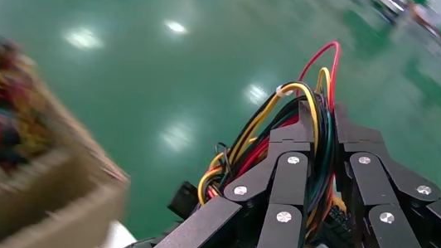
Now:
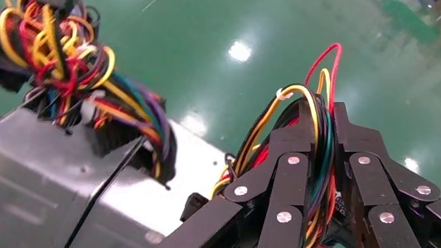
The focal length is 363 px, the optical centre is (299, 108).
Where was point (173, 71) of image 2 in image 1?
hidden
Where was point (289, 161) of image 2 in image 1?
on the gripper
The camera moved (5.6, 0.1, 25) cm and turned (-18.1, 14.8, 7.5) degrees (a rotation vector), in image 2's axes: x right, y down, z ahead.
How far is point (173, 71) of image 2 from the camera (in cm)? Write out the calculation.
Same point in image 1: hidden, so can't triangulate
Depth ≈ 155.3 cm
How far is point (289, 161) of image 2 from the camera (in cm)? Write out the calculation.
Same point in image 1: it moves with the camera, so can't triangulate
Depth ≈ 11.4 cm
